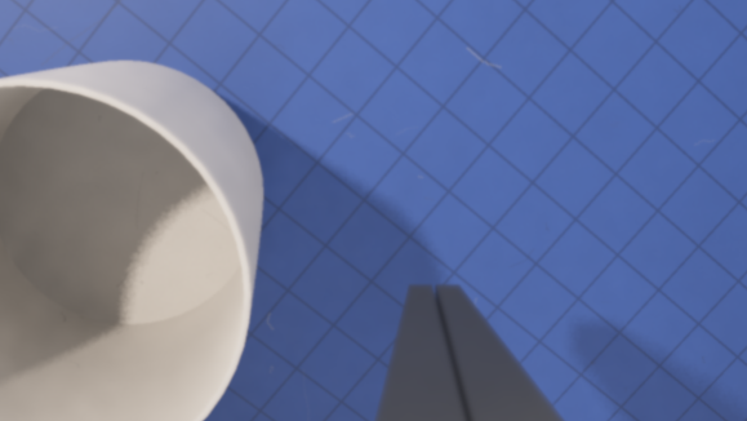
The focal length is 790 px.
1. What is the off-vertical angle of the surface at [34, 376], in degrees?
0°.
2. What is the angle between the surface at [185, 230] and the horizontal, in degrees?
0°.
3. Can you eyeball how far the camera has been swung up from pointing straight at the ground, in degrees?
15°.
